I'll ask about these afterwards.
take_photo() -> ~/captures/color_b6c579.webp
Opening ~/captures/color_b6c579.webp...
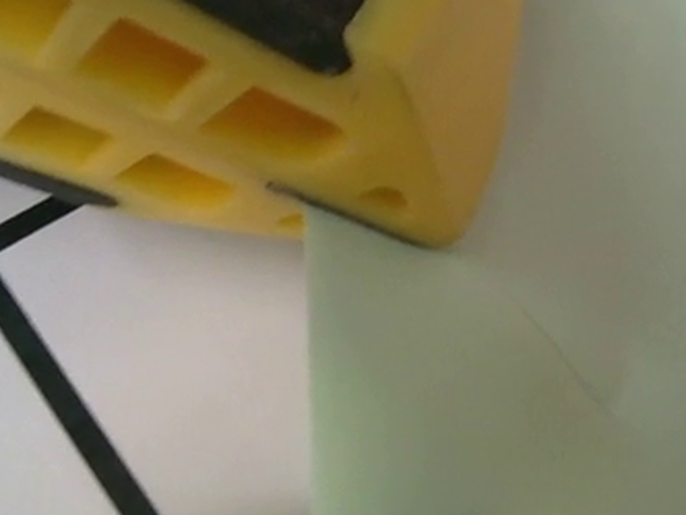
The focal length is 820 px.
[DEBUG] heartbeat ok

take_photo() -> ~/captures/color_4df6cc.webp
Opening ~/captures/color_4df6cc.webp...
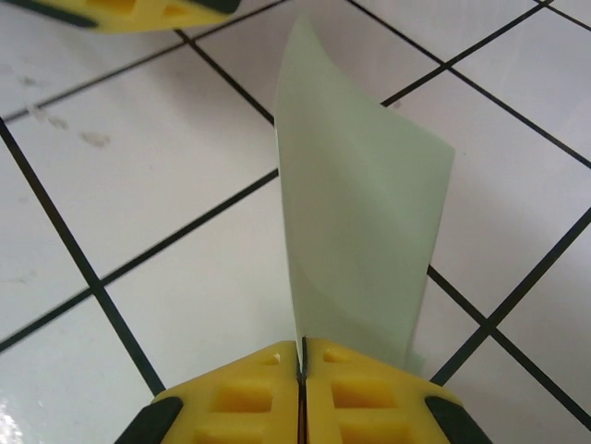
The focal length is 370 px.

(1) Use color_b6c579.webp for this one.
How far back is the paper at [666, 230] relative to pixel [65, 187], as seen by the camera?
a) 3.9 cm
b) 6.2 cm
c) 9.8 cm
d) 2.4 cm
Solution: a
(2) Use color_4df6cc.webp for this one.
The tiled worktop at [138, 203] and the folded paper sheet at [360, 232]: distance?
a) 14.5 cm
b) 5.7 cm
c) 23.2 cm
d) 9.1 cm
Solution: d
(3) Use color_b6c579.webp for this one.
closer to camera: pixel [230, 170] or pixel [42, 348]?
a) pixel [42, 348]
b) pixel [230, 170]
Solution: b
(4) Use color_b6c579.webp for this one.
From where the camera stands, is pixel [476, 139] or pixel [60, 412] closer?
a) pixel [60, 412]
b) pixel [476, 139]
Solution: b
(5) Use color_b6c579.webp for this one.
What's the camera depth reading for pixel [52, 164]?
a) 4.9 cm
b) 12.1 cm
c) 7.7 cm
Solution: c
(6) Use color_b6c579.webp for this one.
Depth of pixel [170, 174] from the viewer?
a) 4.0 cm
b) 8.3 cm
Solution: b
